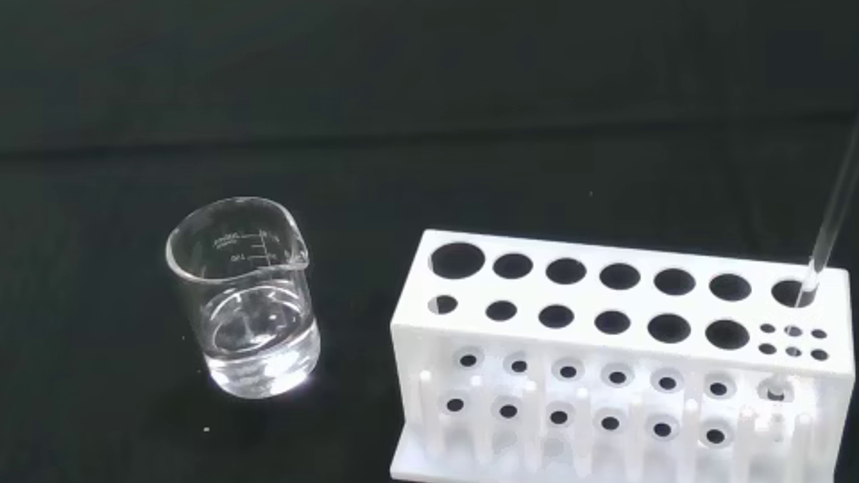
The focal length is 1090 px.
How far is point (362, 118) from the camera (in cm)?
82.4
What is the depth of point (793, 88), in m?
0.840
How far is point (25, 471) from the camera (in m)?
0.592
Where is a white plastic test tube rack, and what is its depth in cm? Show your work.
Pixel: (621, 378)
Edge pixels: (396, 347), (847, 404)
Size in pixels = sqrt((847 - 396)^2 + (404 - 347)^2) = 455 px
Physical size ≈ 22.6 cm
Distance = focal length * physical size / size in pixels = 1090 * 22.6 / 455 = 54.1 cm
